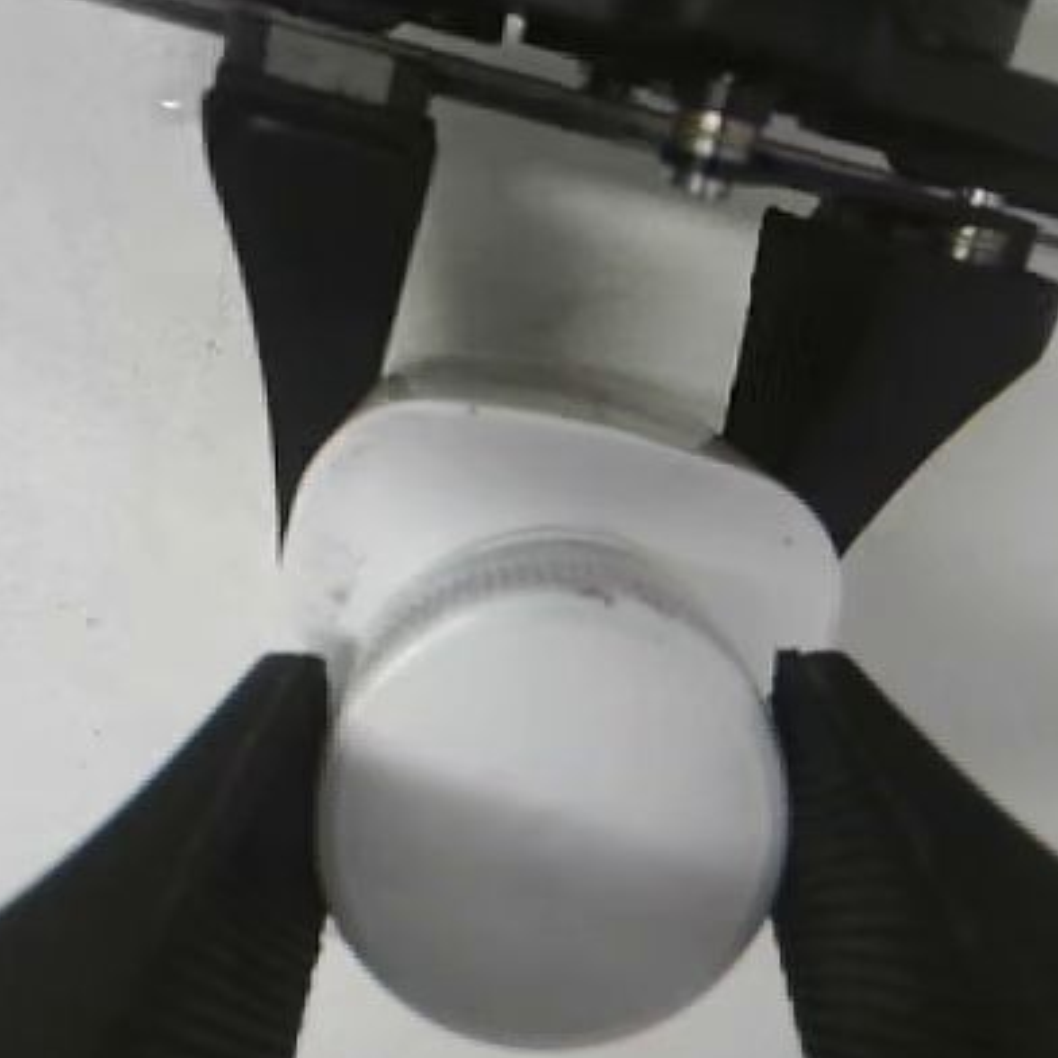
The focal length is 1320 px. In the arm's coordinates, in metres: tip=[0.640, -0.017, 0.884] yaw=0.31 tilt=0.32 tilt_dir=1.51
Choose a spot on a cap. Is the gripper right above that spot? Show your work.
Cap: at (551, 816)
Where the gripper would land: (554, 759)
Gap right in the image: about -0.003 m
Gap up in the image: about 0.003 m
Image right, in the arm's axes = (cos(yaw), sin(yaw)) = (cos(0.31), sin(0.31)) = (0.952, 0.305)
Image up, in the arm's axes = (-sin(yaw), cos(yaw)) = (-0.305, 0.952)
Move = gap right * image right + gap up * image up = -0.003 * (0.952, 0.305) + 0.003 * (-0.305, 0.952) = (-0.004, 0.002) m
New position = tip + move = (0.640, -0.017) + (-0.004, 0.002) = (0.636, -0.015) m
Length of the move = sqrt((-0.004)^2 + 0.002^2) = 0.004 m
Lined up (within 0.02 m)? 0.004 < 0.02, so yes
